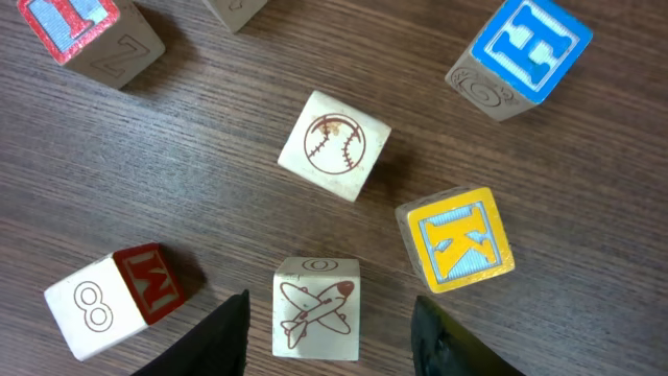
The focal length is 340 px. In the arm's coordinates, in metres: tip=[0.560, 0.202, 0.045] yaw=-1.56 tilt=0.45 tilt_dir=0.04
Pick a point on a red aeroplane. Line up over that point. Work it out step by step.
Red aeroplane: pixel (315, 306)
Spot straight below the gripper: (331, 291)
Gap right in the image ≈ -0.006 m
Gap up in the image ≈ -0.005 m
Image right, in the arm's axes = (cos(yaw), sin(yaw)) = (cos(-1.56), sin(-1.56)) = (0.011, -1.000)
Image up, in the arm's axes = (-sin(yaw), cos(yaw)) = (1.000, 0.011)
Move = gap right * image right + gap up * image up = -0.006 * (0.011, -1.000) + (-0.005) * (1.000, 0.011) = (-0.005, 0.006) m
New position = tip + move = (0.560, 0.202) + (-0.005, 0.006) = (0.555, 0.208) m
Distance to move = sqrt((-0.005)^2 + 0.006^2) = 0.008 m
Lined up before moving (within 0.02 m)? 0.008 < 0.02, so yes
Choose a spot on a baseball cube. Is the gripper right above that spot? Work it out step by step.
Baseball cube: pixel (334, 144)
Spot straight below the gripper: (331, 291)
Gap right in the image ≈ 0.001 m
Gap up in the image ≈ 0.050 m
Image right, in the arm's axes = (cos(yaw), sin(yaw)) = (cos(-1.56), sin(-1.56)) = (0.011, -1.000)
Image up, in the arm's axes = (-sin(yaw), cos(yaw)) = (1.000, 0.011)
Move = gap right * image right + gap up * image up = 0.001 * (0.011, -1.000) + 0.050 * (1.000, 0.011) = (0.050, 0.000) m
New position = tip + move = (0.560, 0.202) + (0.050, 0.000) = (0.610, 0.202) m
Distance to move = sqrt(0.050^2 + 0.000^2) = 0.050 m
Lined up (within 0.02 m)? 0.050 >= 0.02, so no
